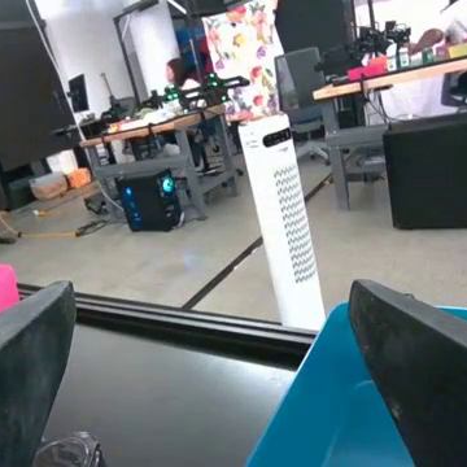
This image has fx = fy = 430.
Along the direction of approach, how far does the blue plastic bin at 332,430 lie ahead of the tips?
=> Around 0.122 meters
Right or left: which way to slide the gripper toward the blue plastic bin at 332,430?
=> Right
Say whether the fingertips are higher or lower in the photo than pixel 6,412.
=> Higher
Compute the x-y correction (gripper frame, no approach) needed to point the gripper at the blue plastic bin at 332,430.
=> Right 0.090 meters / down 0.168 meters
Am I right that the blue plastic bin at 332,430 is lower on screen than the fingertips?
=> Yes
